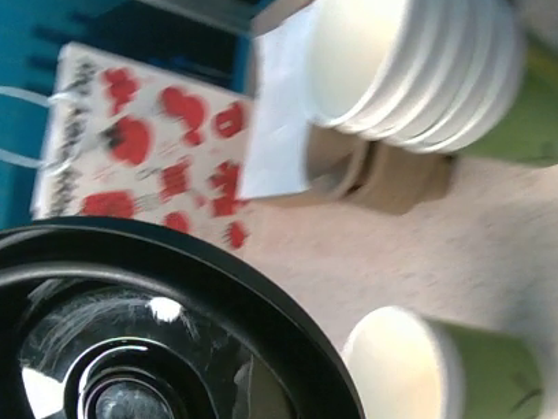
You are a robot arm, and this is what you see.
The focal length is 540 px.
* **depth reading for the point at (133, 226):** 8.4 centimeters
* **true distance the point at (233, 137) to the point at (523, 288):** 45.0 centimeters
* **depth at the point at (233, 137):** 70.6 centimeters
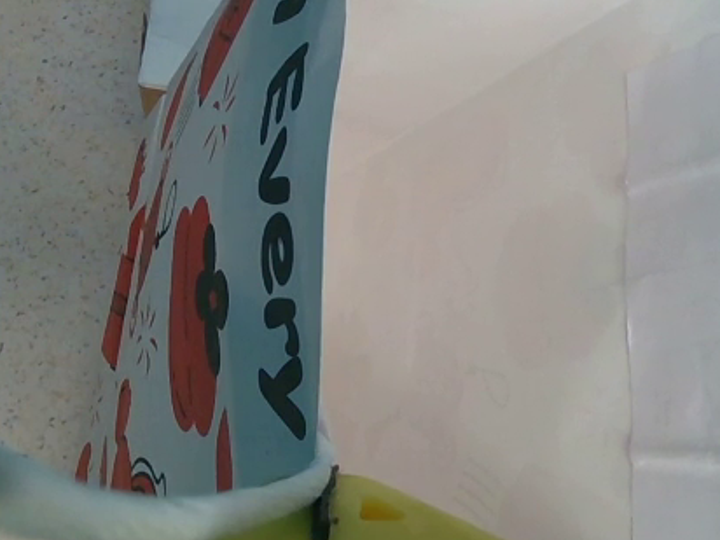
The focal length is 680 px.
* **depth reading for the point at (193, 289):** 13.1 centimeters
* **true distance the point at (0, 201) to the point at (355, 110):** 28.7 centimeters
* **depth at the point at (692, 172):** 18.8 centimeters
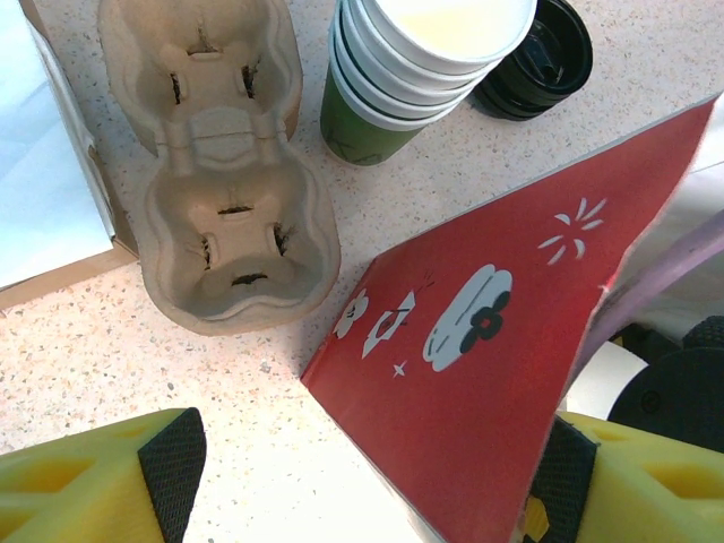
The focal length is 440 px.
* **depth reading for the point at (318, 341):** 32.7 centimeters
* **true distance the point at (235, 139) to the point at (681, 364):** 22.3 centimeters
* **depth at the point at (31, 289):** 25.5 centimeters
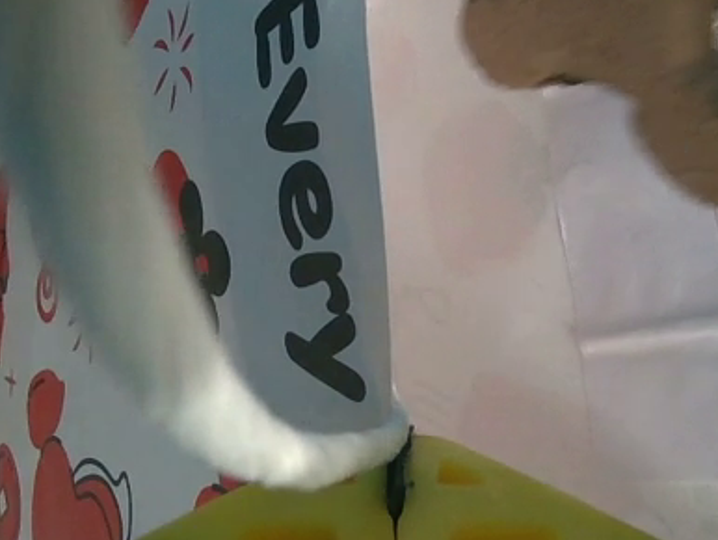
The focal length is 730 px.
* **depth reading for the point at (417, 151):** 23.8 centimeters
* **true distance the point at (417, 151) to the point at (291, 494):** 17.5 centimeters
* **depth at the point at (157, 170):** 14.1 centimeters
